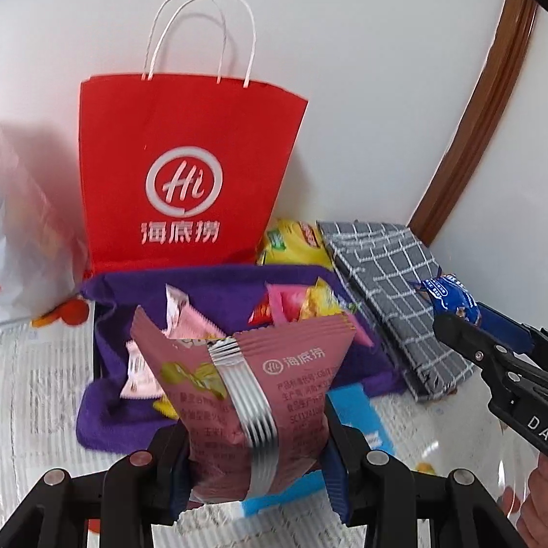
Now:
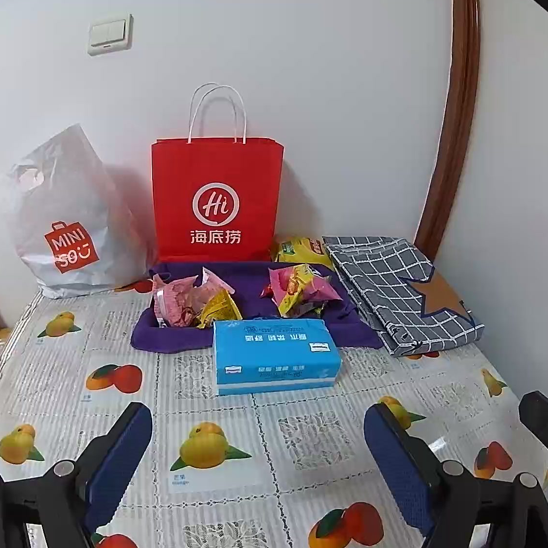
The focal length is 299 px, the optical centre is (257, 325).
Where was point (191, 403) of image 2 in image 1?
[201, 538]
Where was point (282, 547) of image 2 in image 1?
out of view
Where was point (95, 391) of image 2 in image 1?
hidden
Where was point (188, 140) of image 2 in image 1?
[144, 76]
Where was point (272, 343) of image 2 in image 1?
hidden
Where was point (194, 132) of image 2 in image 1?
[155, 64]
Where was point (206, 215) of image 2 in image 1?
[167, 200]
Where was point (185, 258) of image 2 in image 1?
[132, 265]
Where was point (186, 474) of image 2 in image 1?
out of view
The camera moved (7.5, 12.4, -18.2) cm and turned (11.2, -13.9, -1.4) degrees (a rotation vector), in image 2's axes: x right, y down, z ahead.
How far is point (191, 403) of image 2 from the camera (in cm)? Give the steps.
Same point in image 1: (201, 538)
Lens distortion: too large to triangulate
Depth ≈ 35.7 cm
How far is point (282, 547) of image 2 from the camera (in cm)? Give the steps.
Same point in image 1: out of view, so can't triangulate
Depth ≈ 22.7 cm
